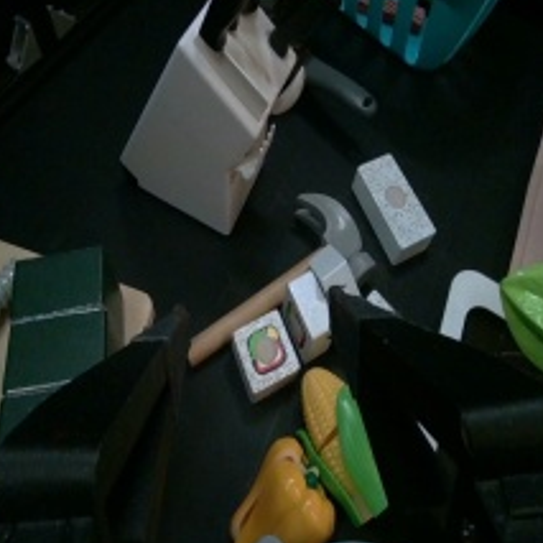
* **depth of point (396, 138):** 390 mm.
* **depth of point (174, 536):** 254 mm.
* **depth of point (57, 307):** 150 mm.
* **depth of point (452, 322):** 302 mm.
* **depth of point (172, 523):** 257 mm.
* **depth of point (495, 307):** 307 mm.
